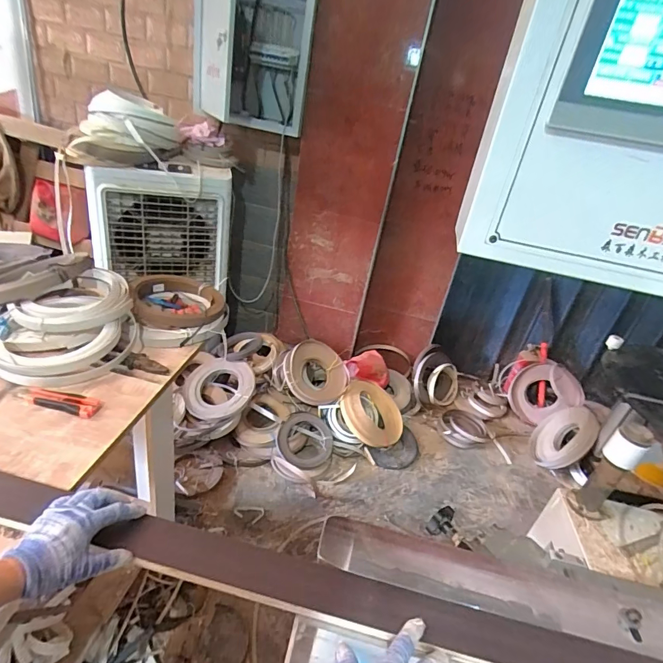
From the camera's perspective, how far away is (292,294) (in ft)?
6.757

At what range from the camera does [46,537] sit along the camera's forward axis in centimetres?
45.5

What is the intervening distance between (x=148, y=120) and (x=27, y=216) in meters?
0.894

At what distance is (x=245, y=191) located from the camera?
2018mm

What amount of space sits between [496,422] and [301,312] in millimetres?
1130

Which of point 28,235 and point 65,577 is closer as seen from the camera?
point 65,577

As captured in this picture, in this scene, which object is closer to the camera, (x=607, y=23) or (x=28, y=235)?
(x=607, y=23)

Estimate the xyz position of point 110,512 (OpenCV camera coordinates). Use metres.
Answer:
(-0.271, 0.221, 0.491)

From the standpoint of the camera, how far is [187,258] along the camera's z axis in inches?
72.31

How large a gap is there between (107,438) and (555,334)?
6.934 ft

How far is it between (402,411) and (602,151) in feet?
5.433

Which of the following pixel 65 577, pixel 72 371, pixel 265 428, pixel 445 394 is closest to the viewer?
pixel 65 577

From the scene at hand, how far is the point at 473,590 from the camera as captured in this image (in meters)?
0.512

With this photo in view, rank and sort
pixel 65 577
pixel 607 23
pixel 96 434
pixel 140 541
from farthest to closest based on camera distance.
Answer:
pixel 96 434
pixel 140 541
pixel 65 577
pixel 607 23

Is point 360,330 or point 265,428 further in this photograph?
point 360,330

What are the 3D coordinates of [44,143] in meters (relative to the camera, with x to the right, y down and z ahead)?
(-1.615, -1.057, 2.258)

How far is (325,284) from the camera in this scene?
1939 mm

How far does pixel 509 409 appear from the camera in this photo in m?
2.087

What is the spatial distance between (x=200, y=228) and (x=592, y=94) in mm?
1658

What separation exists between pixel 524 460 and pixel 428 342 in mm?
691

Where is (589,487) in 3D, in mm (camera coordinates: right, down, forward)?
(660, 400, 1029)

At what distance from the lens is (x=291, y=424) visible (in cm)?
169.9

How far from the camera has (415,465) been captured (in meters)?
1.707
